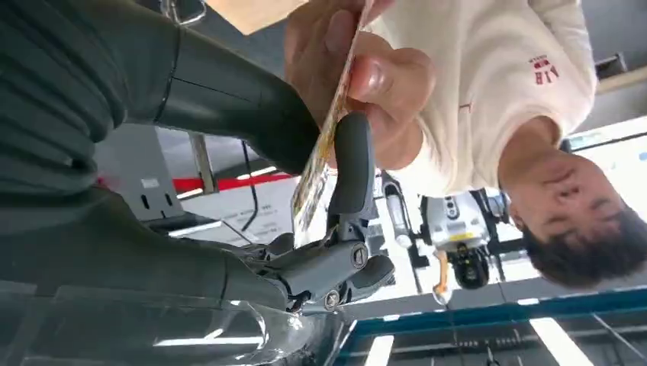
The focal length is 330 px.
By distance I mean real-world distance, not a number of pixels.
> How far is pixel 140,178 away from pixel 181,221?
About 18.7 cm.
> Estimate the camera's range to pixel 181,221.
About 110.2 cm.
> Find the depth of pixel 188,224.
About 112.4 cm.
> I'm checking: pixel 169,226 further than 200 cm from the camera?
No.
